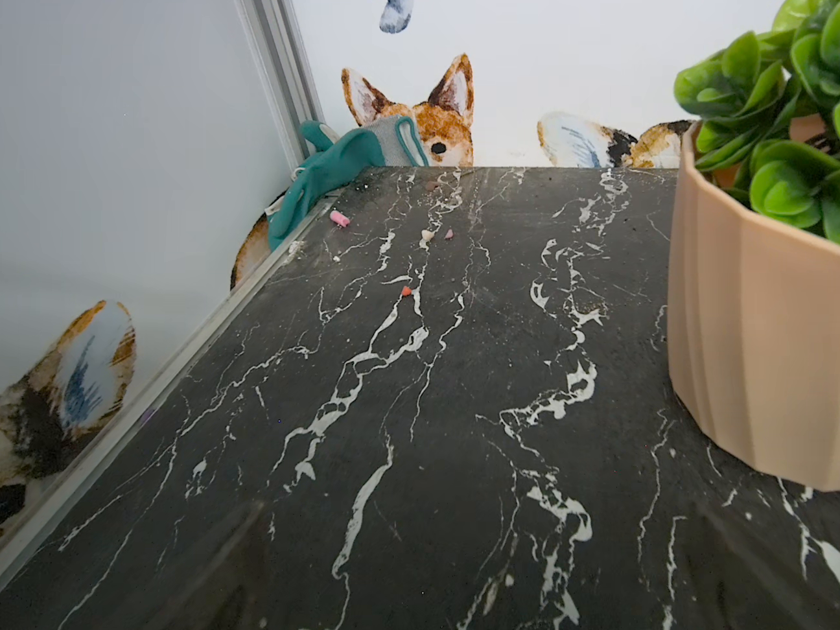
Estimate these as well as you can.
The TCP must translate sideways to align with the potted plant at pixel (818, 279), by 98 millimetres right.
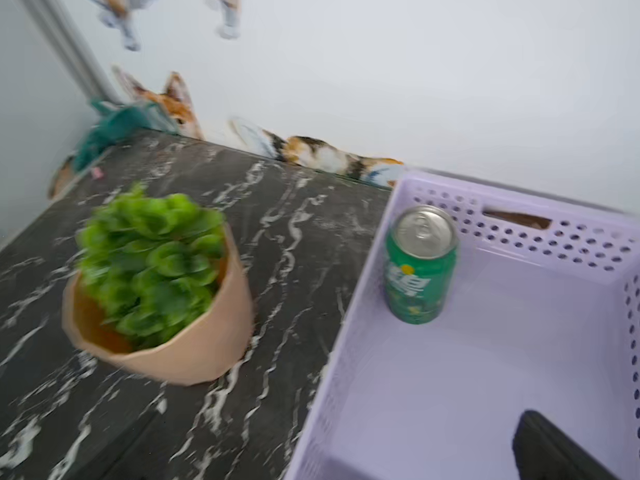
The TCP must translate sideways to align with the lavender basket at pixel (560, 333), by 220 millimetres right.
